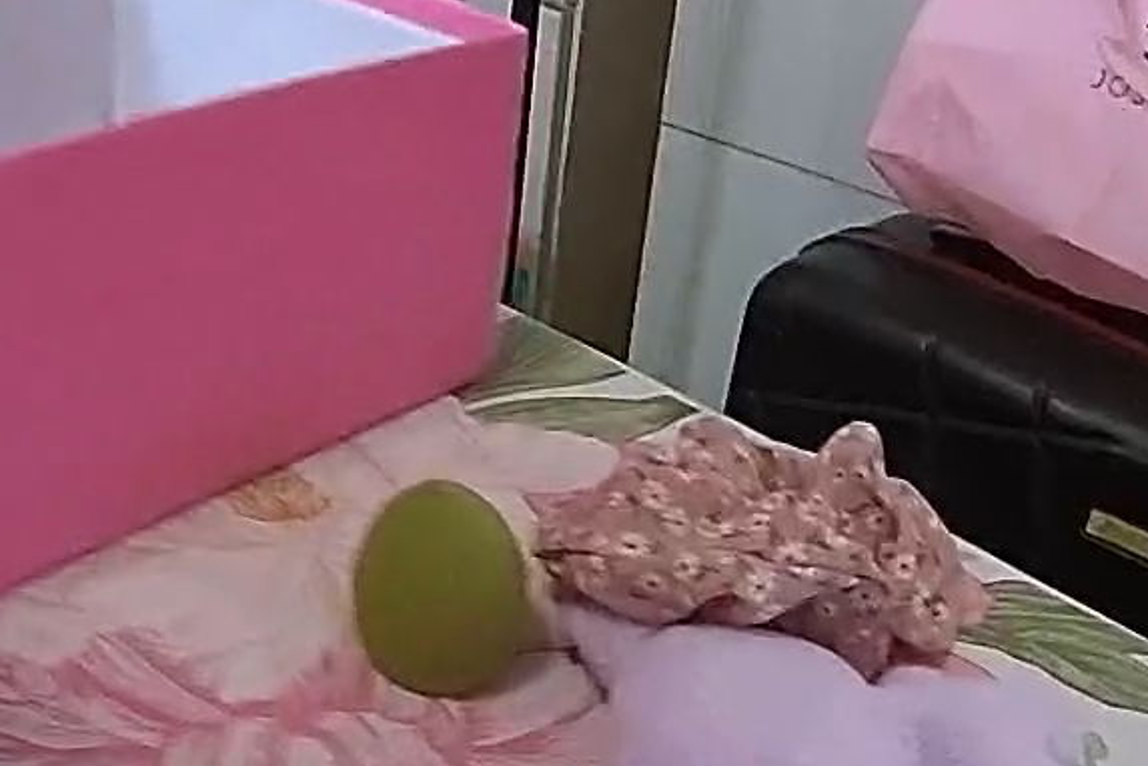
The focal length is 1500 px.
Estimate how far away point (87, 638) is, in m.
0.34
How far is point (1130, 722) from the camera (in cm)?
34.5
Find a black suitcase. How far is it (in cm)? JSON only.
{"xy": [1020, 414], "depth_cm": 79.7}
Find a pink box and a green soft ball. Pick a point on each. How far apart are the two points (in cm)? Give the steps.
Pink box: at (59, 313), depth ≈ 32.1 cm
Green soft ball: at (449, 588), depth ≈ 32.2 cm
Gap in the image plane ≈ 10.6 cm
Depth gap = 32.2 − 32.1 = 0.1 cm
Distance = √(gap in the image plane² + depth gap²) = √(10.6² + 0.1²) = 10.6 cm
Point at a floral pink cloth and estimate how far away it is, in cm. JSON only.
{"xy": [760, 544], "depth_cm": 31.6}
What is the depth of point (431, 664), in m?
0.33
